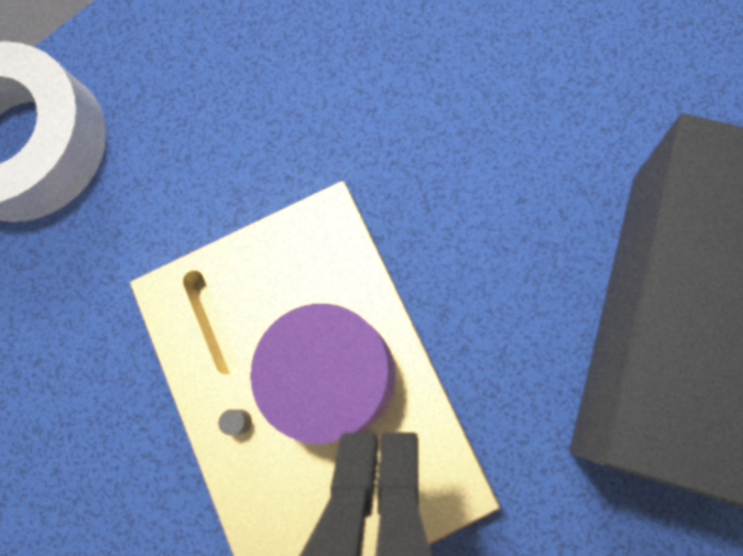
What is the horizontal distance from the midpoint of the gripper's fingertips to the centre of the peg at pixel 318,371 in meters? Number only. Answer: 0.027
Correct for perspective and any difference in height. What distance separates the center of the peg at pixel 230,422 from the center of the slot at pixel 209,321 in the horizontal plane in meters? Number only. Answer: 0.032
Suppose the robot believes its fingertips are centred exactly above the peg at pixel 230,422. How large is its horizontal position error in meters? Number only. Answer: 0.048
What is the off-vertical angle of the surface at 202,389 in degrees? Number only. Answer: 90
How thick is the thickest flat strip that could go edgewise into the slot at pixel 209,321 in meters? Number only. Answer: 0.007
